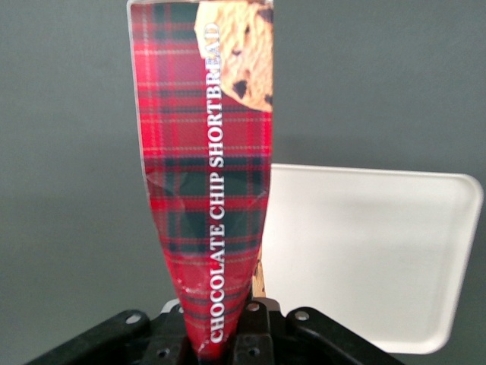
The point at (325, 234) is 0.0 cm above the work surface.
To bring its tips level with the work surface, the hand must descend 23.0 cm.
